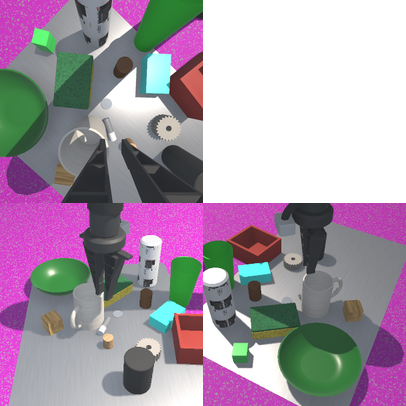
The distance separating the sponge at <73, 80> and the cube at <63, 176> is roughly 0.184 meters.
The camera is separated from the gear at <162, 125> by 0.189 meters.
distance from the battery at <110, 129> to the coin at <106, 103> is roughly 0.056 meters
